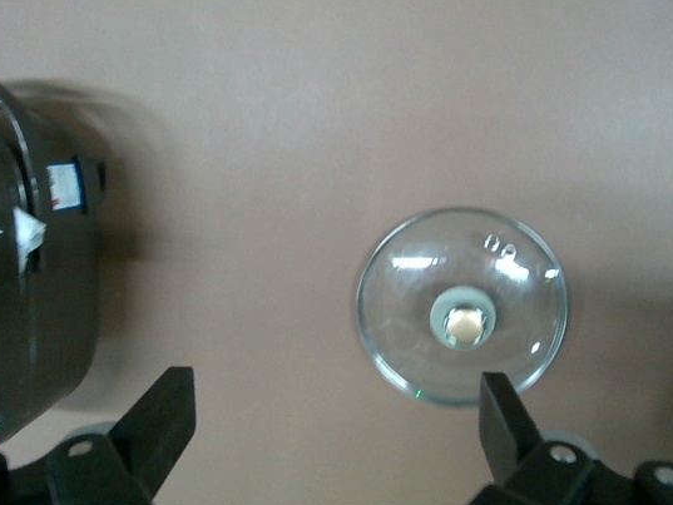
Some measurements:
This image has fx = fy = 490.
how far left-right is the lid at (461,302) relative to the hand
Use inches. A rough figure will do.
Right: 4 in.

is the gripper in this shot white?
no, it's black

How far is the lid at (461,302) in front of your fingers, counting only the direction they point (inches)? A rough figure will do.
14 in.

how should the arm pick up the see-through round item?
Grip it gently by the center knob and lift straight up, since it looks like glass.

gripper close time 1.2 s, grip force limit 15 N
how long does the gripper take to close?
1.2 s

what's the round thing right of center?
It's a clear glass lid with a knob in the middle.

